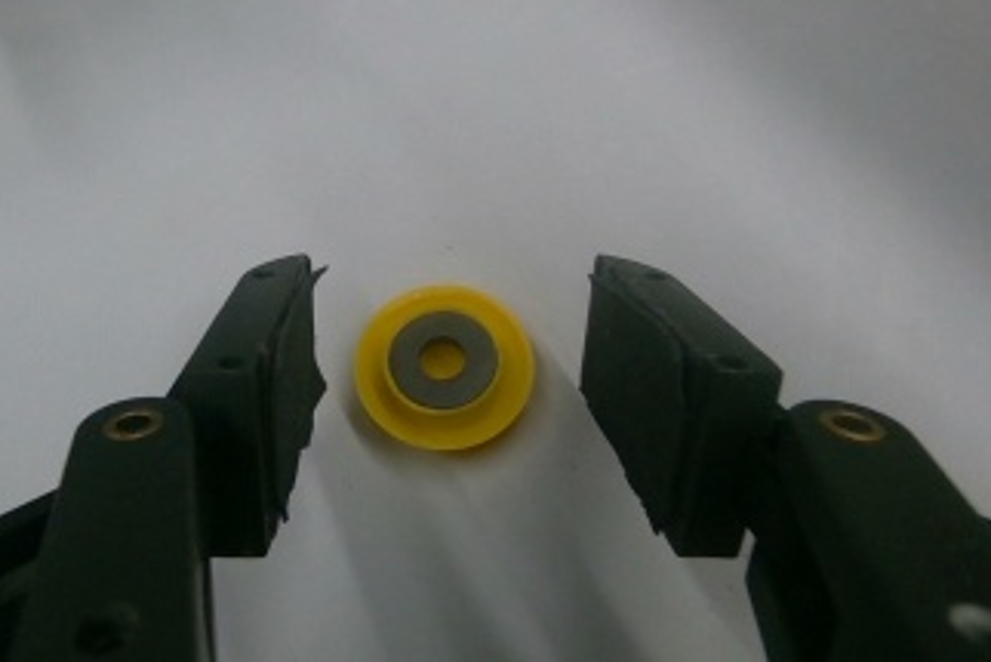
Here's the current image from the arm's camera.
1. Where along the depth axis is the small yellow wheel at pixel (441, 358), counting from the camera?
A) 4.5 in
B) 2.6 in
A
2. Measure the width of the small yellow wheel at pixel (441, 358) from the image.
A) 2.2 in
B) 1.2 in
B
